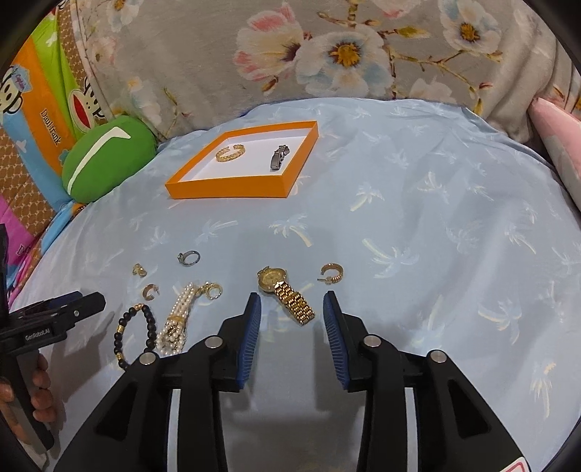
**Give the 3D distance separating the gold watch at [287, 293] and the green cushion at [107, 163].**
Approx. 0.679 m.

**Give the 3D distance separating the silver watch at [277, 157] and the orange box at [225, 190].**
Approx. 0.097 m.

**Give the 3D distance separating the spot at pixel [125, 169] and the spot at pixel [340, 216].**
Approx. 0.629 m.

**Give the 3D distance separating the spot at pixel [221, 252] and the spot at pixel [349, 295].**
Approx. 0.127 m.

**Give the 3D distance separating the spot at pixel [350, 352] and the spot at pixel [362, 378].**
Approx. 0.013 m.

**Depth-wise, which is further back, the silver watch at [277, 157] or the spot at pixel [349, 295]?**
The silver watch at [277, 157].

